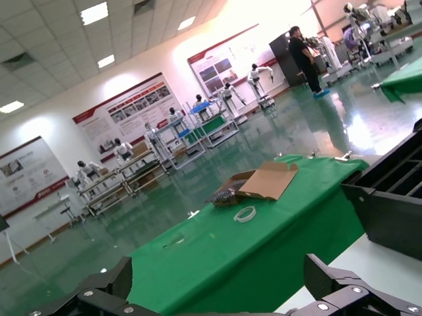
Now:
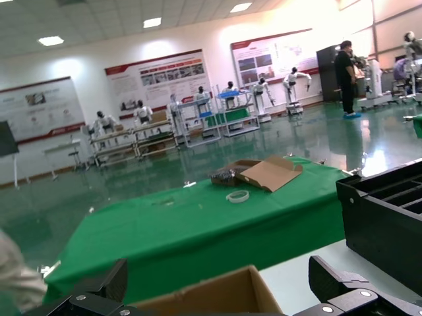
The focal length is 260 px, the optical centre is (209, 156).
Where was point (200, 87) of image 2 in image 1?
[171, 108]
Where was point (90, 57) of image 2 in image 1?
[55, 111]
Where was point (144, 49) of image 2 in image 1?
[105, 88]
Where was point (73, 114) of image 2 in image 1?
[54, 171]
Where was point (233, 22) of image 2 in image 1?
[183, 38]
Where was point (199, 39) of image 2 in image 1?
[156, 63]
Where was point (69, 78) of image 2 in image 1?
[40, 137]
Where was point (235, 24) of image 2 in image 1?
[185, 39]
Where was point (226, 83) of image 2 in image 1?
[194, 97]
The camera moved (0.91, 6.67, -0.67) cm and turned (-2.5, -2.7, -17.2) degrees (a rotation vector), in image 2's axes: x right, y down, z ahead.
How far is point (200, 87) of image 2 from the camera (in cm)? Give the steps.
Match in image 1: (171, 108)
Lens distortion: small
With the camera's turn undone = (171, 108) rotated by (2.5, 2.7, 17.2) degrees = (201, 89)
Parallax in y = 89 - 87 = 2 px, too small to triangulate
Depth ~ 747.3 cm
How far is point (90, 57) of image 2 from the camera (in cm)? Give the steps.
Match in image 1: (55, 111)
Lens distortion: small
With the camera's turn undone = (55, 111) rotated by (2.5, 2.7, 17.2) degrees = (91, 59)
Parallax in y = 59 - 57 = 2 px, too small to triangulate
Depth ~ 699.8 cm
